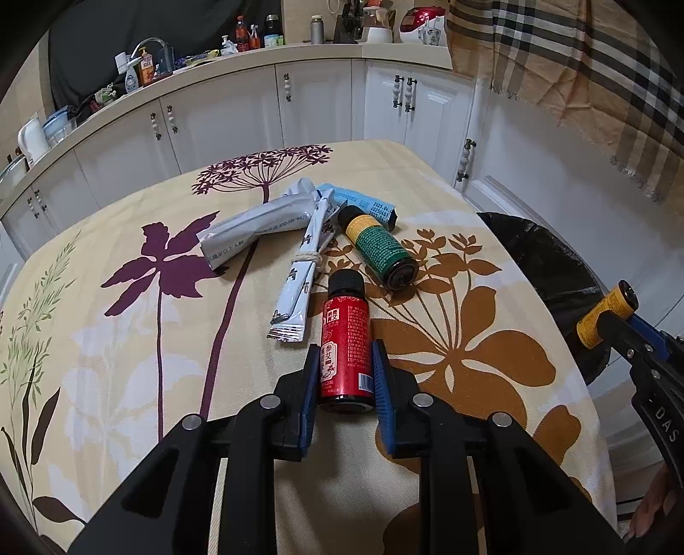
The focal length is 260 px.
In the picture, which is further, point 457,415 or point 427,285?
point 427,285

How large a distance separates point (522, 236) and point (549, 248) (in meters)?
0.052

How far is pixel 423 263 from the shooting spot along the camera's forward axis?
167 millimetres

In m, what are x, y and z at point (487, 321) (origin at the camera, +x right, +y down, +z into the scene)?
(0.084, 0.021, 0.138)

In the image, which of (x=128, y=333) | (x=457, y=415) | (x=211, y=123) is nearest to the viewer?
(x=457, y=415)

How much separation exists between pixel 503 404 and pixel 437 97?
0.731m

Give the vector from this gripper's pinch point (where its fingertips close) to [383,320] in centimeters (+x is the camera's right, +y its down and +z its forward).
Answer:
(2.1, -1.6, 1.2)

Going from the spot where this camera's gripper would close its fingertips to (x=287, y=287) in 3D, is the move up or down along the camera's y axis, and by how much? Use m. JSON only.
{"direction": "up", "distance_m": 0.034}

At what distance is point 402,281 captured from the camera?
146mm

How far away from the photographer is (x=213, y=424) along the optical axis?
0.226 ft

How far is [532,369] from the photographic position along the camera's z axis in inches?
4.60

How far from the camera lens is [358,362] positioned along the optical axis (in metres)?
0.103

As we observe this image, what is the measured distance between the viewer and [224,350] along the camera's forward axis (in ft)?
0.428

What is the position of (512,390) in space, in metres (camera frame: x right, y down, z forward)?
(0.089, 0.056, 0.111)

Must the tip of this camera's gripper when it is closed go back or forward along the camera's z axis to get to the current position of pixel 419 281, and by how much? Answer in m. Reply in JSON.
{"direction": "forward", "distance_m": 0.028}

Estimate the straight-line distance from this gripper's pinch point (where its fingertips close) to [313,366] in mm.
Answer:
34

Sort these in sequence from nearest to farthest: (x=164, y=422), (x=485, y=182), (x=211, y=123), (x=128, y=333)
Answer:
1. (x=164, y=422)
2. (x=128, y=333)
3. (x=485, y=182)
4. (x=211, y=123)

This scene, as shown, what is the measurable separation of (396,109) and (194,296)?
34.08 inches

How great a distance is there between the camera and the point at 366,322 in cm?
12.0

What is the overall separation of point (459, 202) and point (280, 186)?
170mm

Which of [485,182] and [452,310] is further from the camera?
[485,182]

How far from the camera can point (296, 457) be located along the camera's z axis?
0.065 metres

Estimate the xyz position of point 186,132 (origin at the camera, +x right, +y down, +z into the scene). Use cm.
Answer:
(-59.2, -57.1, 71.5)

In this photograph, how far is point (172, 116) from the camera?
0.640m

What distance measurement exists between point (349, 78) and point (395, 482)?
113.8 cm

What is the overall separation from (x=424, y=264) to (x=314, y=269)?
7.2 centimetres

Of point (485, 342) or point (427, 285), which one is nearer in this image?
point (485, 342)
